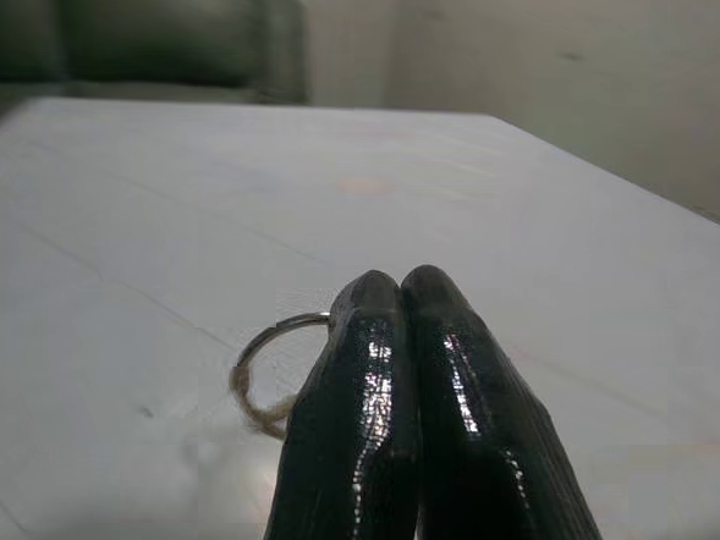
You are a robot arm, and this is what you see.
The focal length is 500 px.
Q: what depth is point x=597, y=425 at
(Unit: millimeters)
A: 230
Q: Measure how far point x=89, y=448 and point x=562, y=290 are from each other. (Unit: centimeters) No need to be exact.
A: 30
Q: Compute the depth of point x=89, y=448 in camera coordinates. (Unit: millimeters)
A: 186
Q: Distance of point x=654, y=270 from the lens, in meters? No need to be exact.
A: 0.40
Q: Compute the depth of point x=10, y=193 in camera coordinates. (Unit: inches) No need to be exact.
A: 15
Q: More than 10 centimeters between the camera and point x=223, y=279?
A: yes
